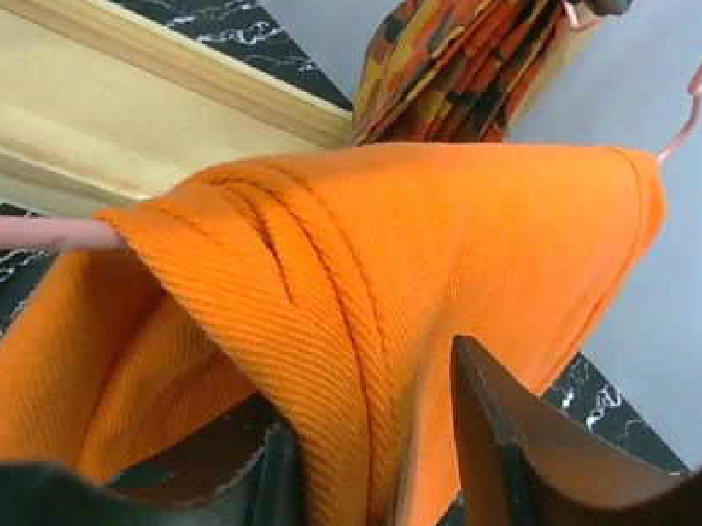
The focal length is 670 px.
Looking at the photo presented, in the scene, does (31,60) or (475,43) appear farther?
(31,60)

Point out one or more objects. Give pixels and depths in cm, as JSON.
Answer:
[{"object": "trousers", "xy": [410, 238], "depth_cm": 14.0}]

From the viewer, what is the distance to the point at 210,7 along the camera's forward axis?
829mm

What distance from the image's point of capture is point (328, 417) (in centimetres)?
10.9

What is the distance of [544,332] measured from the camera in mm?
227

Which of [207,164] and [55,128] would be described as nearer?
[55,128]

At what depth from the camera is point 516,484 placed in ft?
0.237

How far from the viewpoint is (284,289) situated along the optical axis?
0.110 m

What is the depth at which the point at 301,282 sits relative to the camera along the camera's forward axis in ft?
0.366

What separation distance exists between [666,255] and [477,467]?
644mm

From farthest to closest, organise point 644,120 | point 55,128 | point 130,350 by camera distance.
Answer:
point 644,120, point 55,128, point 130,350

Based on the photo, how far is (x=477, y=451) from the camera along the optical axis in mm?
102

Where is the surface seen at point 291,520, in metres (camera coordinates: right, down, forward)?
(-0.008, 0.036, 0.095)

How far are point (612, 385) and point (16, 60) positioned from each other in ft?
2.283

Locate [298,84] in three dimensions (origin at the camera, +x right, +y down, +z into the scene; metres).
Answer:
(-0.063, -0.217, 0.819)

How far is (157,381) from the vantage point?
128mm

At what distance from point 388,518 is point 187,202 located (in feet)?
0.224

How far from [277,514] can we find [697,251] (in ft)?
2.197
